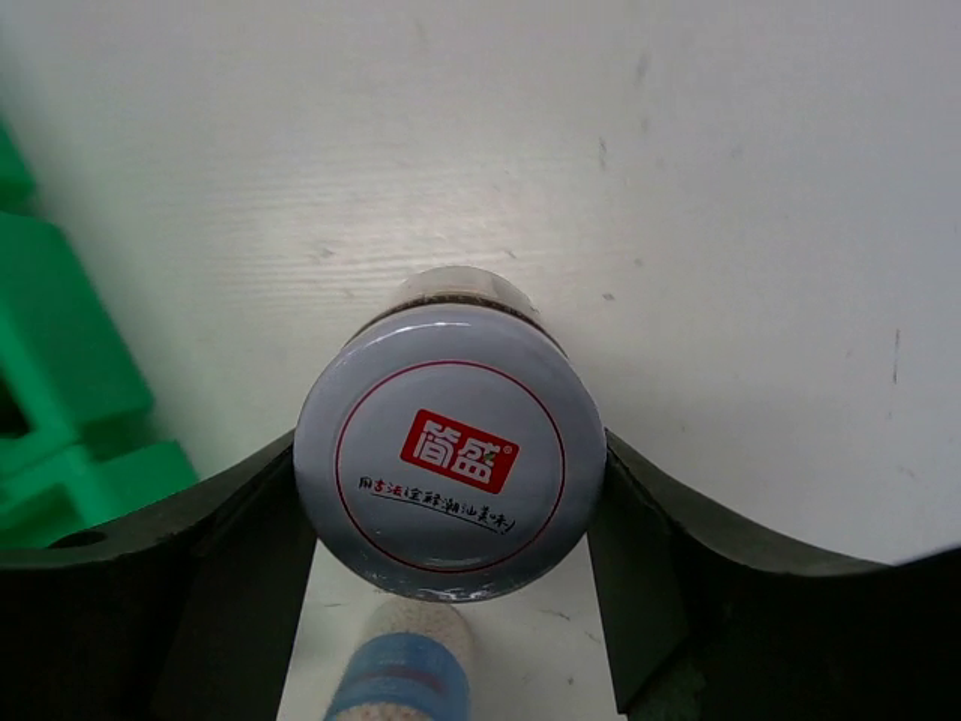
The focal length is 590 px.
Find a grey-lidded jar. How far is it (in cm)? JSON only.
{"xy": [448, 439], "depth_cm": 11.0}
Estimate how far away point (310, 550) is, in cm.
12.8
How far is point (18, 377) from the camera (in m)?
0.22
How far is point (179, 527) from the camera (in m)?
0.08
